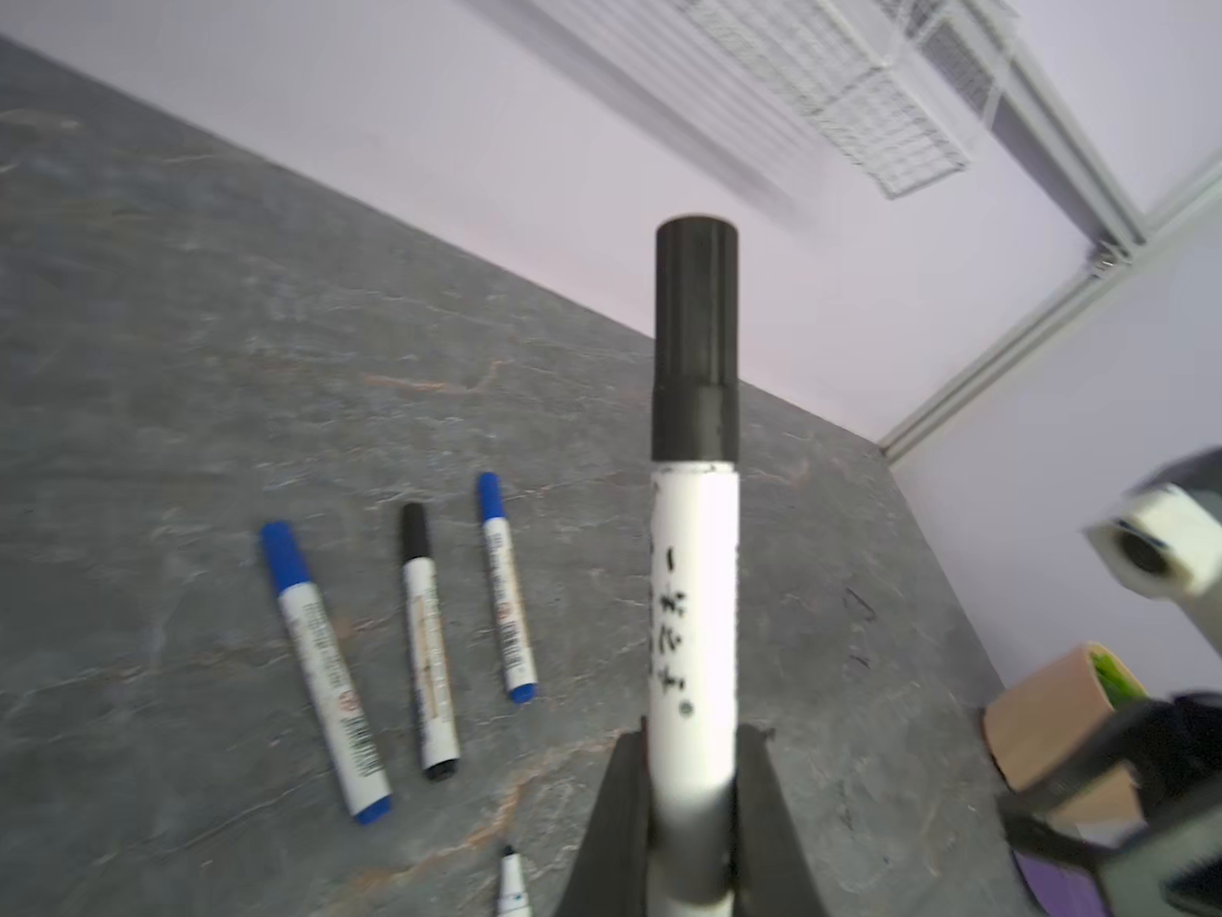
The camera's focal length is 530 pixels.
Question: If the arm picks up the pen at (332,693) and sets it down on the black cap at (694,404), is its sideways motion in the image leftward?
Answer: No.

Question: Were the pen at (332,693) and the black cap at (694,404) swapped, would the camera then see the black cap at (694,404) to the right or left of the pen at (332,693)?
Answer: Left.

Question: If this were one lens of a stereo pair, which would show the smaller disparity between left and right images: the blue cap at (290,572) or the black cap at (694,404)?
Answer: The blue cap.

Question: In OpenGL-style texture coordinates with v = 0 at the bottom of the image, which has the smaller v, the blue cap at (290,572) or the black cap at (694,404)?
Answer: The blue cap.

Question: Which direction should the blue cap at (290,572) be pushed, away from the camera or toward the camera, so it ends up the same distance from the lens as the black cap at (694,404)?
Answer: Toward the camera.

